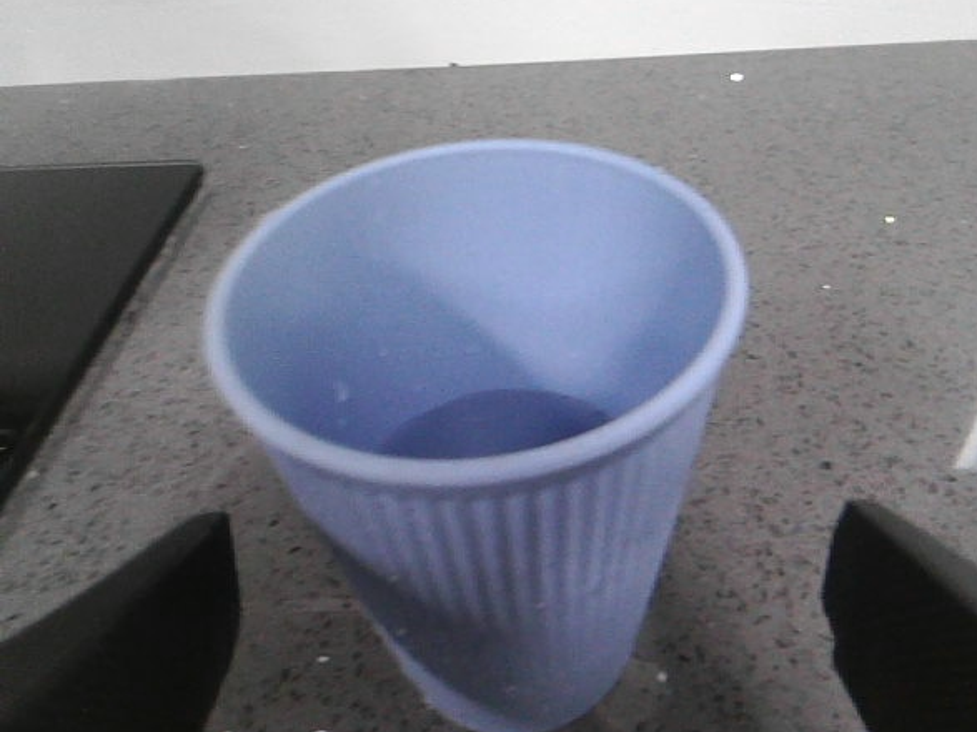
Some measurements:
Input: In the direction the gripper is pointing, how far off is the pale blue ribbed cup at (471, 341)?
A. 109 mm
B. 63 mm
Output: B
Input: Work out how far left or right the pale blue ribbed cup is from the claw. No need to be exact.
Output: left: 14 mm
